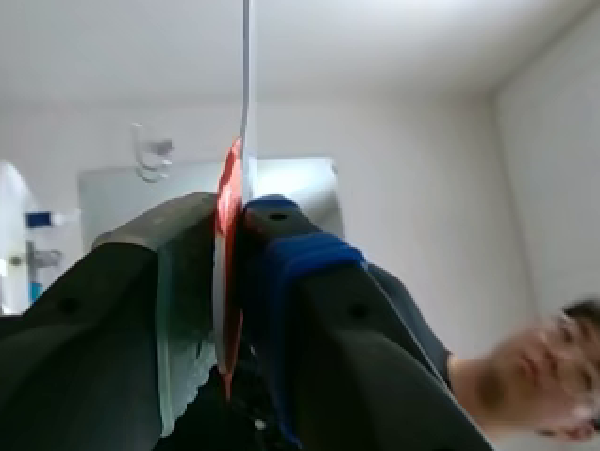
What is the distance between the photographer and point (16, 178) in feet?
7.127

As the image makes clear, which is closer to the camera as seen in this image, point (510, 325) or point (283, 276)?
point (283, 276)

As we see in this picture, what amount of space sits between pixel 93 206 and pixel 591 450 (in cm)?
175.9

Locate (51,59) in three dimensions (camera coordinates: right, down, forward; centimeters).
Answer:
(-68.8, -46.1, 203.2)

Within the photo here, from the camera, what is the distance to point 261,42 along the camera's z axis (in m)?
2.070

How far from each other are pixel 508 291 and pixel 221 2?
138.2 centimetres

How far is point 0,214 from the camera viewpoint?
2.006 meters

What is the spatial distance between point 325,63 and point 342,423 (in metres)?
2.235

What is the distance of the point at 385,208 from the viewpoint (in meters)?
2.516

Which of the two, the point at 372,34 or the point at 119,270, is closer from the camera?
the point at 119,270

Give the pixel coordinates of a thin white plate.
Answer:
[248, 19]

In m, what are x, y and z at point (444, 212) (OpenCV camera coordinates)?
(0.495, -0.046, 2.541)

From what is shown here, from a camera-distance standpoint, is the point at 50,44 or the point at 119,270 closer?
the point at 119,270

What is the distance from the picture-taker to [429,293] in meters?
2.489

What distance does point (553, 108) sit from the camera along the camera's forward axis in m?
2.278

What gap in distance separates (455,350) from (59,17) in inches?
62.65

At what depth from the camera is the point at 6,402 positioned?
71 millimetres

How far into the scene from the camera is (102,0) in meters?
1.773
